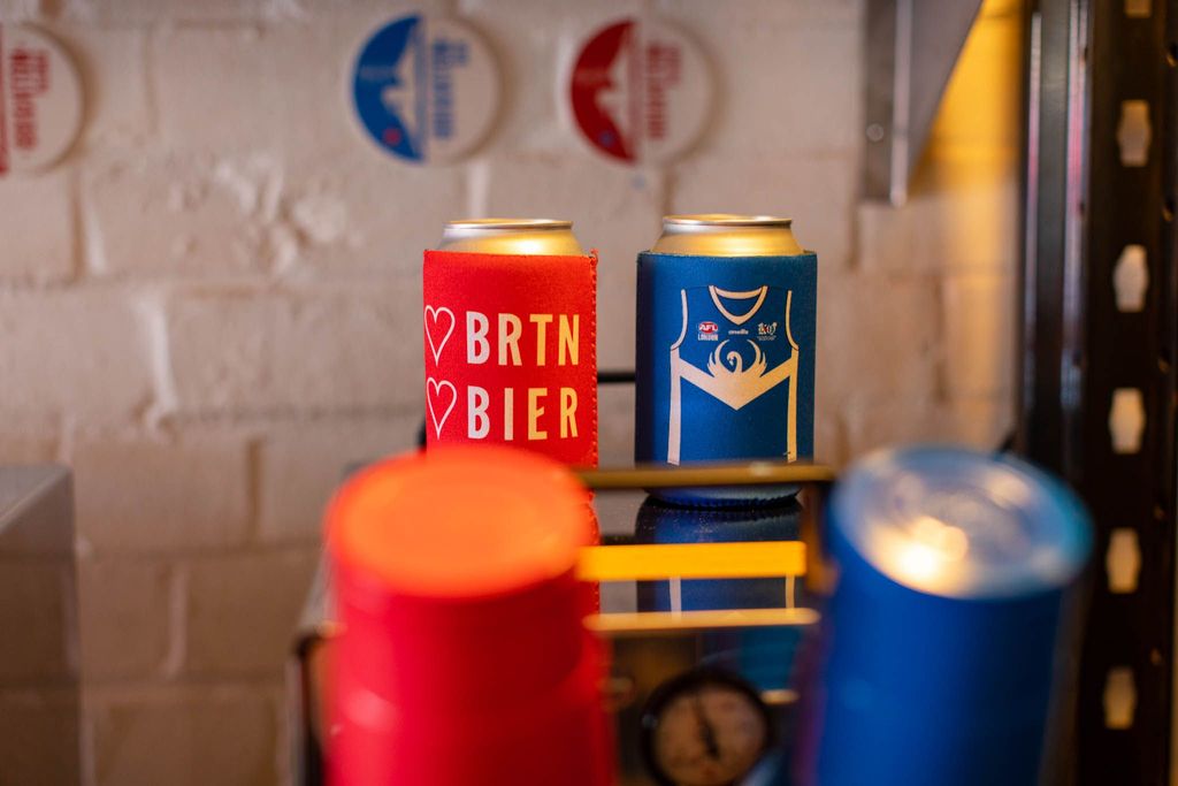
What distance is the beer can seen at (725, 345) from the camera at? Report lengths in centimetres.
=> Around 78.4 centimetres
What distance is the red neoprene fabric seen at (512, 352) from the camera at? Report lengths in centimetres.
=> Around 75.2 centimetres
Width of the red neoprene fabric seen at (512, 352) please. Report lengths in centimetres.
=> Around 7.2 centimetres
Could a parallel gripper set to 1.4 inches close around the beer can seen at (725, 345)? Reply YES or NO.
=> NO
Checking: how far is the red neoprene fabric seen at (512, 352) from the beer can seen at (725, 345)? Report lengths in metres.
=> Around 0.094 metres
